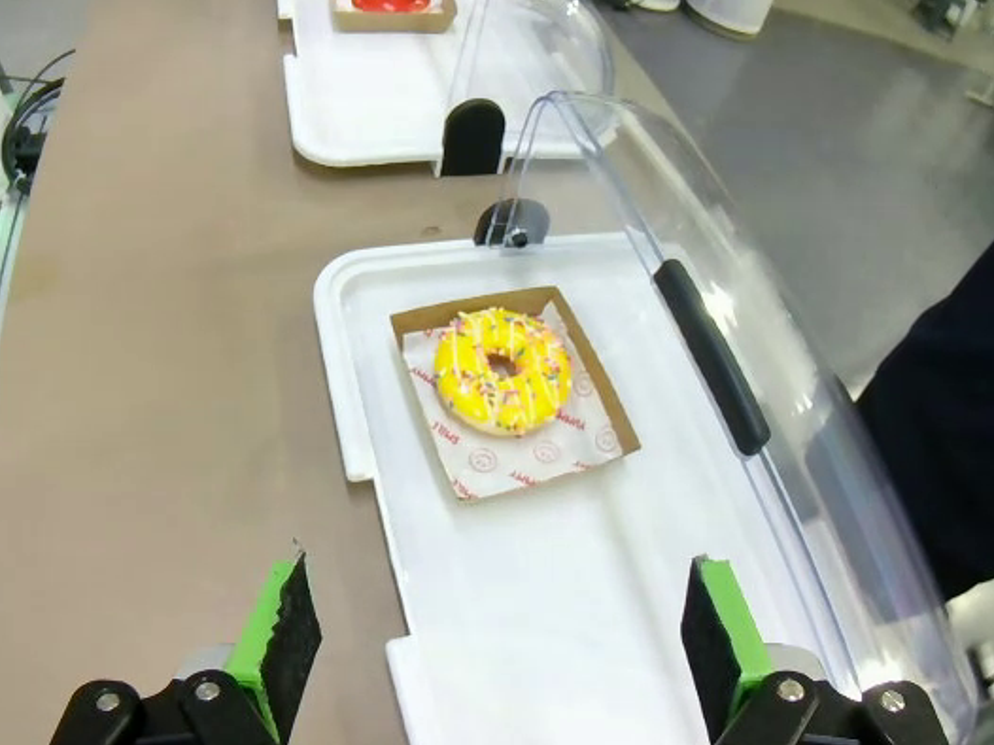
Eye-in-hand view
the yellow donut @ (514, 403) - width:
91mm.
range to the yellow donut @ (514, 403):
440mm.
